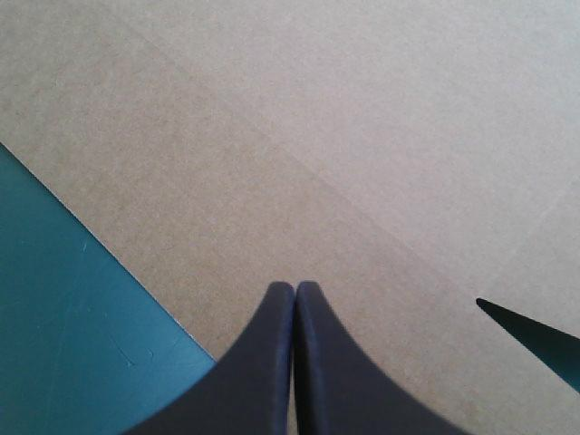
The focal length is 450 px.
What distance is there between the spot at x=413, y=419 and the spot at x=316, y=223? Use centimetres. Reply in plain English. I get 15.6 centimetres.
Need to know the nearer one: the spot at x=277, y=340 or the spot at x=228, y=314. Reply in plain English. That would be the spot at x=277, y=340.
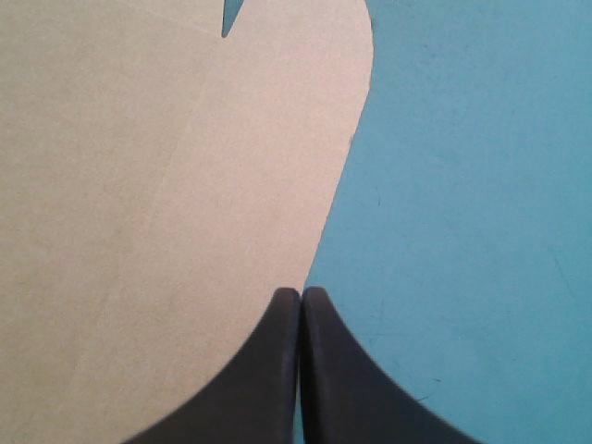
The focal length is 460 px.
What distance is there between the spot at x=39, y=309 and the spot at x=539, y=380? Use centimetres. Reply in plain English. I get 28.5 centimetres.
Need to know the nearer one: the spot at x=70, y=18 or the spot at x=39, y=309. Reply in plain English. That would be the spot at x=39, y=309.
